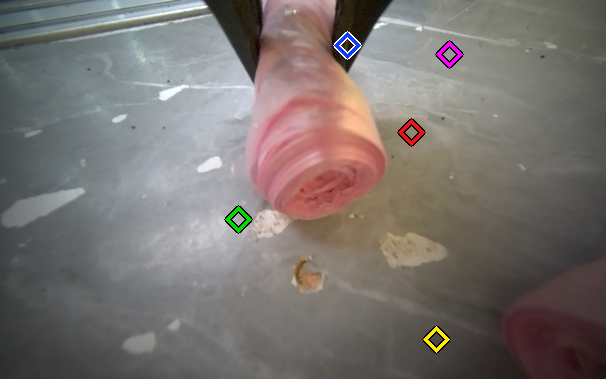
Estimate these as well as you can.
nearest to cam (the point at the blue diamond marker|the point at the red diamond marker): The point at the blue diamond marker.
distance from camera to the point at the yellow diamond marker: 61 mm.
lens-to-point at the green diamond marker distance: 78 mm.
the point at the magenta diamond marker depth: 133 mm.
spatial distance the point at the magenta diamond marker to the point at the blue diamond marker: 107 mm.
